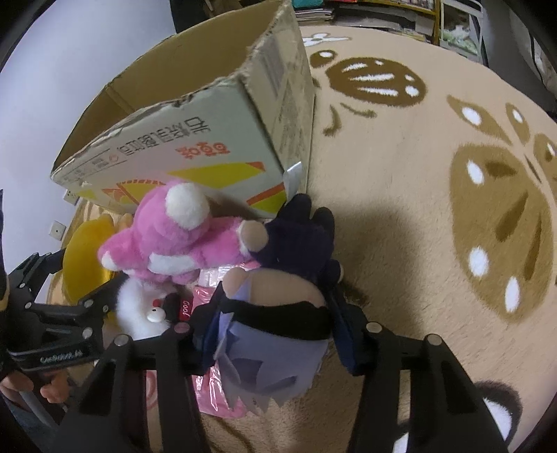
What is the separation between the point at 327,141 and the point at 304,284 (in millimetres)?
128

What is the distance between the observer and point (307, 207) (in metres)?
0.11

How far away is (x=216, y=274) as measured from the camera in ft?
0.42

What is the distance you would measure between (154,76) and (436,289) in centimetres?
32.5

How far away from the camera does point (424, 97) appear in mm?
154

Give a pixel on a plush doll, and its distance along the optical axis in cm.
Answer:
(279, 335), 7.4 cm

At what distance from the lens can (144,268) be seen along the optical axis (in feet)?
0.38

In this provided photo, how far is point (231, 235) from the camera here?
107 millimetres

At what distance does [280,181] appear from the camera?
105 mm

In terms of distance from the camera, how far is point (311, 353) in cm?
7.9

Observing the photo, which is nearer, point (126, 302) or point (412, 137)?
point (126, 302)

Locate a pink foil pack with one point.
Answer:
[212, 279]

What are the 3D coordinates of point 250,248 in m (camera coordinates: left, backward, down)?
(0.012, -0.094, 0.007)

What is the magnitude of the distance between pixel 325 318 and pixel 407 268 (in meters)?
0.07

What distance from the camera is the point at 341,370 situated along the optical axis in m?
0.11

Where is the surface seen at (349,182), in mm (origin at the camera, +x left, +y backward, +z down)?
(-52, -148, -36)

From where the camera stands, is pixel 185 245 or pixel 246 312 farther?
pixel 185 245

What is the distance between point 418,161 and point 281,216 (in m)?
0.12

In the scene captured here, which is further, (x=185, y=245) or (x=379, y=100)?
(x=379, y=100)
